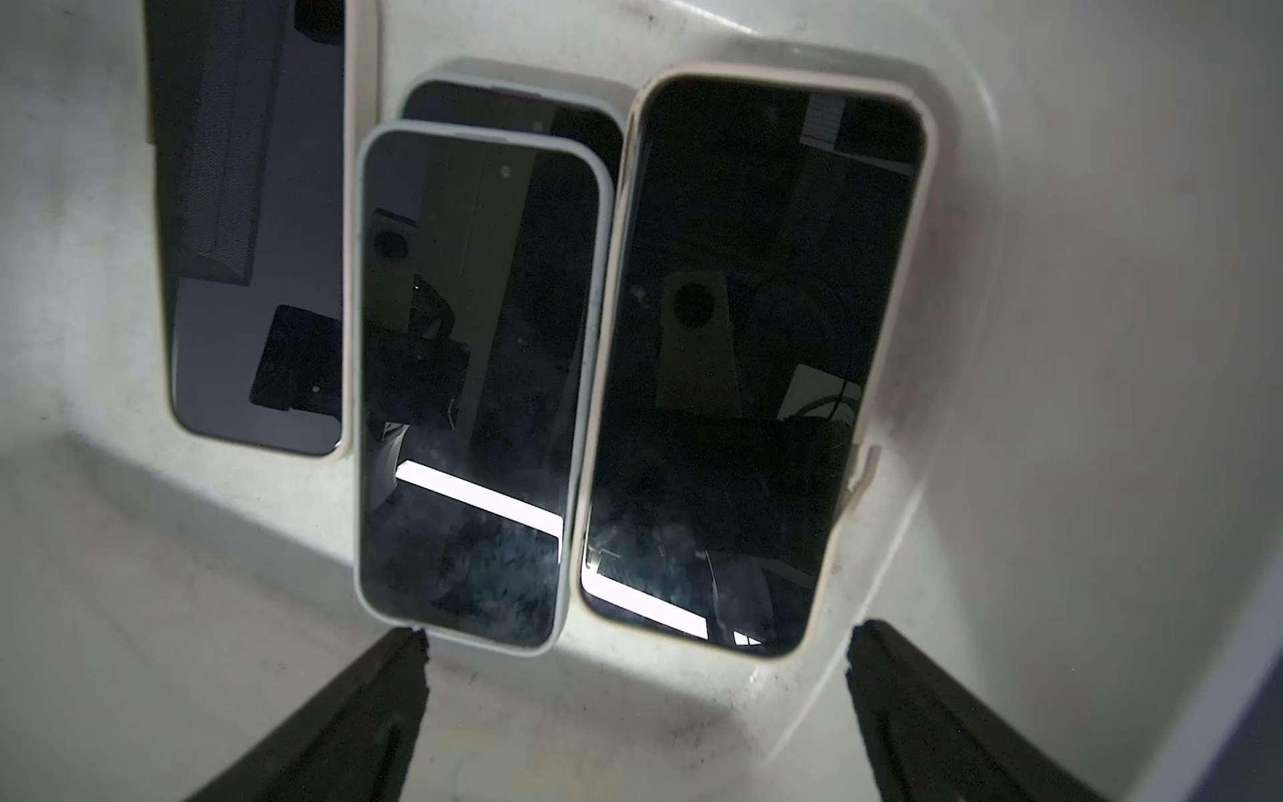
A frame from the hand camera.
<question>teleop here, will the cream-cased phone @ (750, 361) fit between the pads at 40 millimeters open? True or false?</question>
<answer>false</answer>
